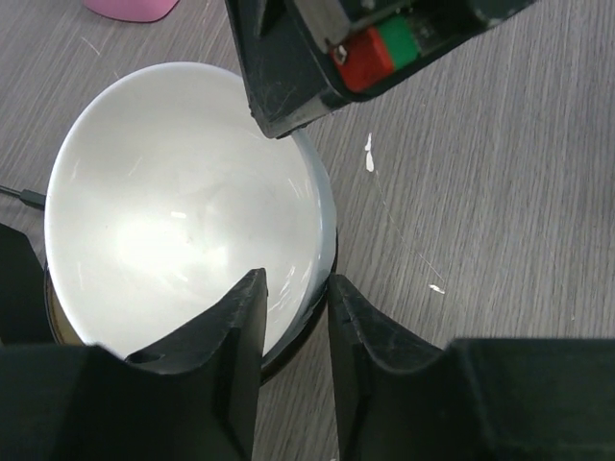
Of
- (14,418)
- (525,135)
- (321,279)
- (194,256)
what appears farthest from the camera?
(525,135)

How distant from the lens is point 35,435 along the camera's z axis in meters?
0.03

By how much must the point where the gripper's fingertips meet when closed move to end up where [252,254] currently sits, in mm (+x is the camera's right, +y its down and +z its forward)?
(-16, -10, 7)

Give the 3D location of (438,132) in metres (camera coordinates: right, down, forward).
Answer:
(0.079, -0.059, 0.249)

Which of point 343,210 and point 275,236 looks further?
point 343,210

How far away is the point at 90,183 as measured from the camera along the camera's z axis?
160 mm

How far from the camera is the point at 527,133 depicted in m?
0.24

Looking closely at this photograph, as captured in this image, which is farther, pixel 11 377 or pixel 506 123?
pixel 506 123

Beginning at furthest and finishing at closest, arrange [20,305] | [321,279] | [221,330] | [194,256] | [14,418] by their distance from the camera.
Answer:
[20,305] → [194,256] → [321,279] → [221,330] → [14,418]

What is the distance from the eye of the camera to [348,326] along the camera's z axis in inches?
3.69

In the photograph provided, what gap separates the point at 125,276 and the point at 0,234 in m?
0.12

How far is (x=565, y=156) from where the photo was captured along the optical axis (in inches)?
9.14

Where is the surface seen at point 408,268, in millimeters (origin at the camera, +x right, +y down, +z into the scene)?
(54, 20, 223)

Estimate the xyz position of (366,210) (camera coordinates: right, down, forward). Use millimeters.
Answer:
(34, -11, 239)

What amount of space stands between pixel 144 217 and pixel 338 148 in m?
0.13

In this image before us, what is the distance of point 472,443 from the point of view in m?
0.03

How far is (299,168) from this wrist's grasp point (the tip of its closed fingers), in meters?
0.04

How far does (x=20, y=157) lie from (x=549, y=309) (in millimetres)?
349

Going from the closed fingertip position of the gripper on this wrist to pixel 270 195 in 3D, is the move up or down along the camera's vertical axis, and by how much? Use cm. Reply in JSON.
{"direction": "up", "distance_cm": 3.2}

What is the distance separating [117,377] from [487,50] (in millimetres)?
293

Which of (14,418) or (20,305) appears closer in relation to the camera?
(14,418)

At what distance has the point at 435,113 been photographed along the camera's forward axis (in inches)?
10.00

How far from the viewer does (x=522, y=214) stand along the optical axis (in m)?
0.22

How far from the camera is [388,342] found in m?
0.08

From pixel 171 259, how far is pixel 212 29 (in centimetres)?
22.0

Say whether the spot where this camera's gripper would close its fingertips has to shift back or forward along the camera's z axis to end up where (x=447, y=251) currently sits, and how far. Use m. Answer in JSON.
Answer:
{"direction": "forward", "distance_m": 0.074}

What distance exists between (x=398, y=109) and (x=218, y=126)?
139mm
